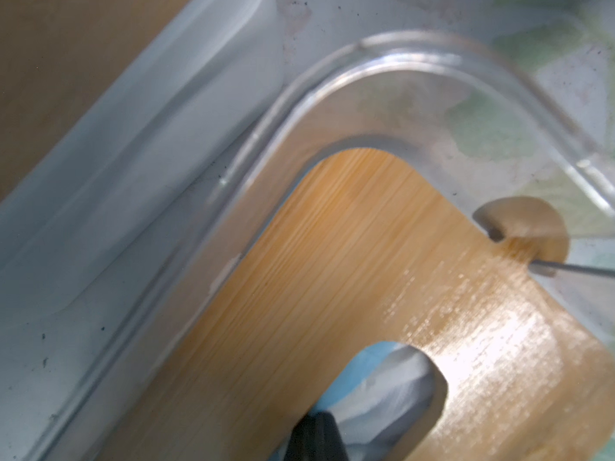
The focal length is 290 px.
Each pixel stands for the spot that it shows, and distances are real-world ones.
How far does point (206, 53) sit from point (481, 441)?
0.459ft

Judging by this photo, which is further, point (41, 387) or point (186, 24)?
point (41, 387)

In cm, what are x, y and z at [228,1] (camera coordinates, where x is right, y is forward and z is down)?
(-1.9, 7.7, -5.3)

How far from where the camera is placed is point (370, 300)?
90 millimetres

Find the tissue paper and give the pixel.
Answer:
(386, 393)

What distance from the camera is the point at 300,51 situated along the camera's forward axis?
0.142 metres

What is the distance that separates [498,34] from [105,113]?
16.5cm

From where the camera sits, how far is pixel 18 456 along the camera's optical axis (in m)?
0.154

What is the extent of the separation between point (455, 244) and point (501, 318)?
0.086 feet

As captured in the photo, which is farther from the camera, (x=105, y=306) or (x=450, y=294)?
(x=105, y=306)

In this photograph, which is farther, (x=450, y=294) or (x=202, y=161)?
(x=202, y=161)

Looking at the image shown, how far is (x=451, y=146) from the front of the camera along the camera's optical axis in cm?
14.6

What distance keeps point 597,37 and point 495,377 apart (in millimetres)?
158

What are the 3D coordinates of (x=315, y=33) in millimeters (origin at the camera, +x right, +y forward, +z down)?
(4, 142, -85)

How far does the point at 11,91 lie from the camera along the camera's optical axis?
0.248 feet

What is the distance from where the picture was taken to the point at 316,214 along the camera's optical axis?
89 millimetres

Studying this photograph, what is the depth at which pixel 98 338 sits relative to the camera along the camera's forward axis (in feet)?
0.492

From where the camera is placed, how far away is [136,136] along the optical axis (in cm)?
8.9
